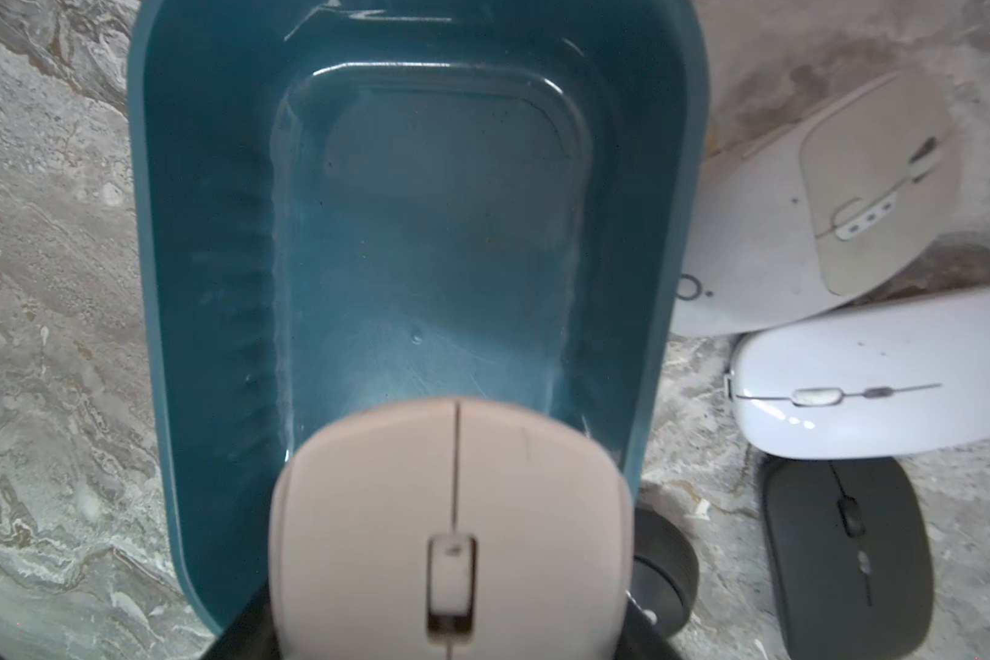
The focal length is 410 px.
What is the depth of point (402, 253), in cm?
18.3
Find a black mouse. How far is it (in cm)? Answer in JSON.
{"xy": [842, 514], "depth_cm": 17.3}
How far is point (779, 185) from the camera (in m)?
0.132
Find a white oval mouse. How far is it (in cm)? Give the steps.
Location: (920, 373)
Edge pixels: (883, 304), (906, 454)
Size in pixels = sqrt((906 - 883)^2 + (454 - 304)^2) = 152 px
Actual size: about 5.9 cm
Depth = focal length * actual size / size in pixels = 410 * 5.9 / 152 = 15.9 cm
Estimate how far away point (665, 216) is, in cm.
11.6
